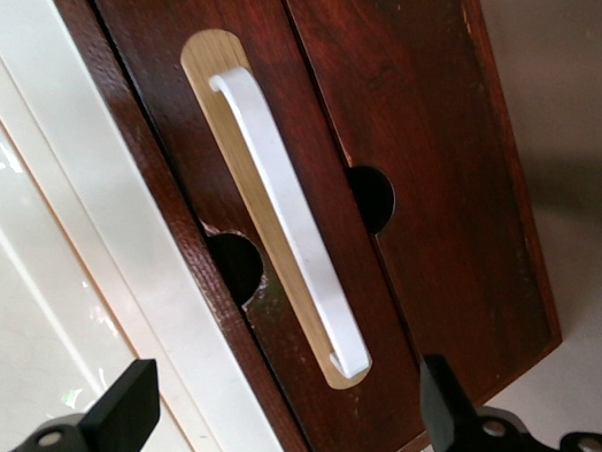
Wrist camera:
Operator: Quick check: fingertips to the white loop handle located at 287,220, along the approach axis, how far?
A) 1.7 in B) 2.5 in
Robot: A)
